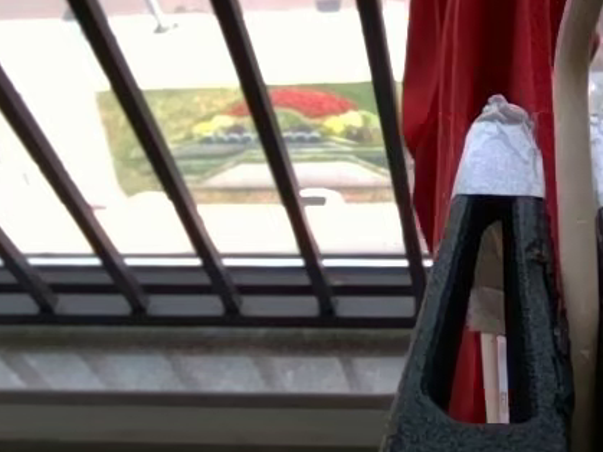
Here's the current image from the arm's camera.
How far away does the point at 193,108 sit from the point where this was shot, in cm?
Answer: 105.2 cm.
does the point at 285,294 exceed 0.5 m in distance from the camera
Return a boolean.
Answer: True
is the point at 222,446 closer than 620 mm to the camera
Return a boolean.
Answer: False
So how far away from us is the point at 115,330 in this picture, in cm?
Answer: 136.3 cm.
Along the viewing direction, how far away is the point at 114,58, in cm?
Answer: 98.3 cm.
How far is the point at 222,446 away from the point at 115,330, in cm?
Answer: 27.2 cm.
